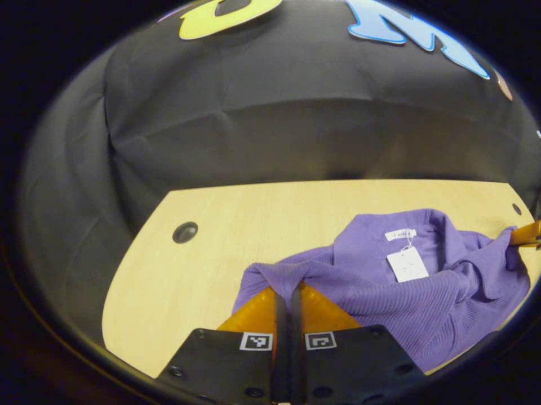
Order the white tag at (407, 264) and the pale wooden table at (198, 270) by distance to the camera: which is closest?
the white tag

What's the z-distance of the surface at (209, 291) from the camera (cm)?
roughly 22.0 cm

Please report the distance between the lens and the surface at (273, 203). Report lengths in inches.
roughly 14.1 in

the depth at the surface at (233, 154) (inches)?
roughly 16.0 in

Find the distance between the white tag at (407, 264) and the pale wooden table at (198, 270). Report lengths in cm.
roughly 30.6 cm

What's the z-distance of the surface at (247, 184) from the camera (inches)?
roughly 18.0 in

